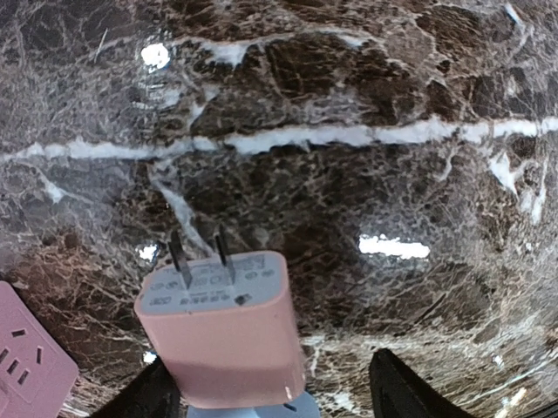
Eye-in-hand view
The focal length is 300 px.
Do the fingers need to come up or go down in the wrist cam's view to aim at the plug at pixel 215,315? Use a full sentence. -> In the camera picture, the jaws need to travel toward the plug at pixel 215,315 by going up.
How far left or right should I steer the arm to line up with the plug at pixel 215,315? In centimetres, please. Use a full sentence. -> With respect to the gripper tips, the lateral displacement of the plug at pixel 215,315 is 1.6 centimetres to the left.
